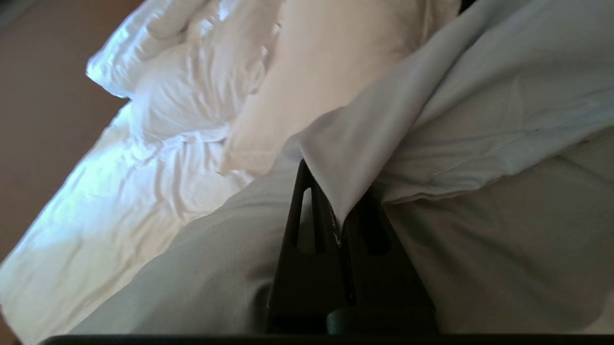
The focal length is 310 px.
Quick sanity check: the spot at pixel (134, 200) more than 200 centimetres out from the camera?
no
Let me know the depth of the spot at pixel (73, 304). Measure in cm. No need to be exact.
around 81 centimetres
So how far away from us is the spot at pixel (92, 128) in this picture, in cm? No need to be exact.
around 216 centimetres
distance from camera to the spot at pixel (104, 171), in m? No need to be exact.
around 1.24 metres
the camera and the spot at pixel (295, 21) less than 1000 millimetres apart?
yes
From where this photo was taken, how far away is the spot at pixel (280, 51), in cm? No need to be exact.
around 67 centimetres
